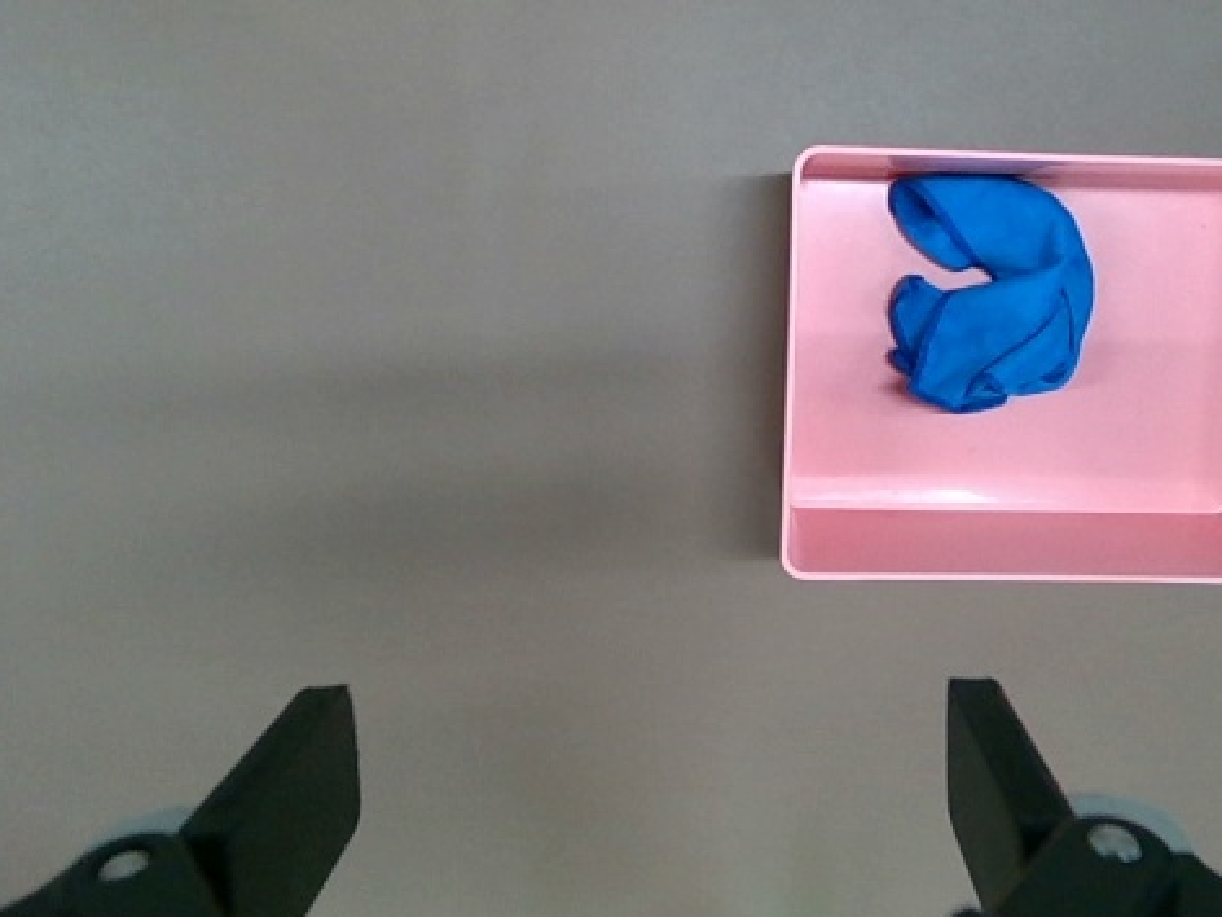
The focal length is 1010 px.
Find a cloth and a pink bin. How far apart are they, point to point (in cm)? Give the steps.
Cloth: pixel (979, 345), depth ~ 61.7 cm
Pink bin: pixel (1187, 459), depth ~ 67.3 cm
Difference in the image plane ~ 17.4 cm
Depth difference = 67.3 - 61.7 = 5.6 cm
Distance = sqrt(difference in the image plane**2 + depth difference**2) = sqrt(17.4**2 + 5.6**2) = 18.3 cm
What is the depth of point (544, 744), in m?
0.693
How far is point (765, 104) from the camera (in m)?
0.637
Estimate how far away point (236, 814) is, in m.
0.115
